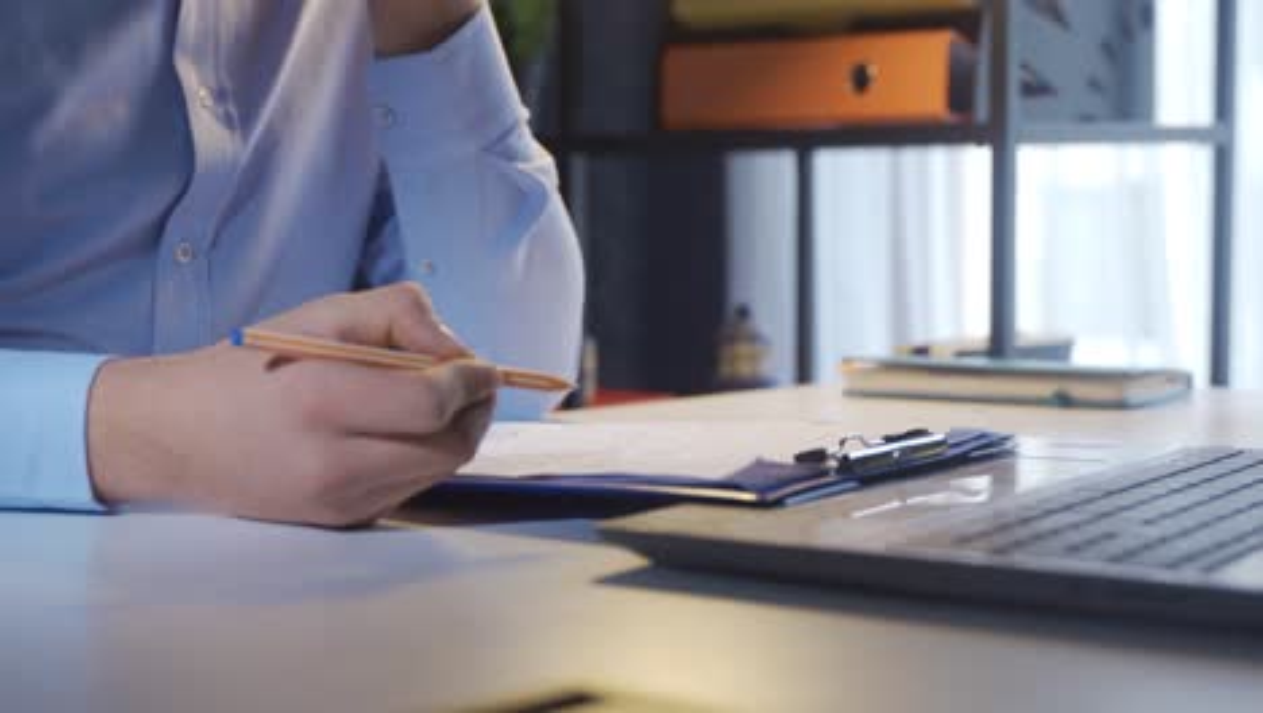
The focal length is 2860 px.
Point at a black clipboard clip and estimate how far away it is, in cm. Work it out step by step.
Pixel: (878, 455)
Endpoints: (794, 460), (948, 444)
Apparent span = sqrt((948 - 794)^2 + (460 - 444)^2) = 155 px
True span: about 6.6 cm
Distance from the camera = focal length * true span / apparent span = 2860 * 6.6 / 155 = 121.8 cm
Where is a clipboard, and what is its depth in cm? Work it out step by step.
Pixel: (740, 479)
Endpoints: (433, 490), (1010, 446)
Apparent span = sqrt((1010 - 433)^2 + (490 - 446)^2) = 579 px
True span: about 24.1 cm
Distance from the camera = focal length * true span / apparent span = 2860 * 24.1 / 579 = 119.0 cm
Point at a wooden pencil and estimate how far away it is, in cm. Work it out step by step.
Pixel: (381, 357)
Endpoints: (233, 336), (573, 384)
Apparent span = sqrt((573 - 233)^2 + (384 - 336)^2) = 343 px
True span: about 13.6 cm
Distance from the camera = focal length * true span / apparent span = 2860 * 13.6 / 343 = 113.4 cm
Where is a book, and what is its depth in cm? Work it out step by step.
Pixel: (1013, 382)
Endpoints: (843, 376), (1191, 387)
Apparent span = sqrt((1191 - 843)^2 + (387 - 376)^2) = 348 px
True span: about 22.4 cm
Distance from the camera = focal length * true span / apparent span = 2860 * 22.4 / 348 = 184.1 cm
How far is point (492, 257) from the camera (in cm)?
166.0
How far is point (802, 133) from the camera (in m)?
2.747
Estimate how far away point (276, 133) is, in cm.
165.8
